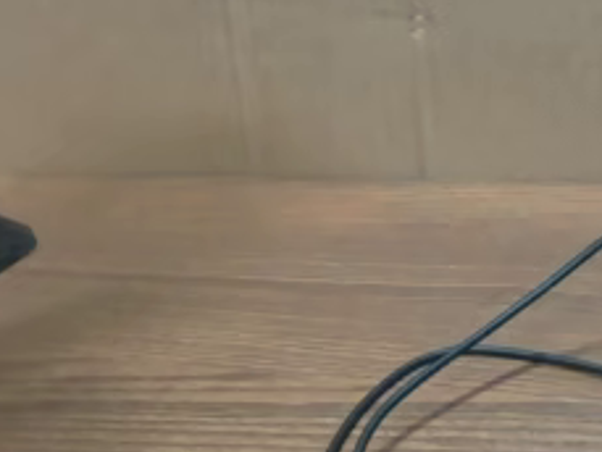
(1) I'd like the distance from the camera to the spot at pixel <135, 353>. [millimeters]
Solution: Around 487 mm.
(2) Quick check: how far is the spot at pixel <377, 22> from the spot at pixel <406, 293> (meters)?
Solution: Around 0.218 m.
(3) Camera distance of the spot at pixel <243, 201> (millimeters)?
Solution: Around 664 mm.
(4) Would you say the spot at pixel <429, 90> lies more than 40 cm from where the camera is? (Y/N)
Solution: Y.
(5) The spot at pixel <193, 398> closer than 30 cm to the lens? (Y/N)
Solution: N.
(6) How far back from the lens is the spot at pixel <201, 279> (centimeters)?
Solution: Around 55.6 cm.
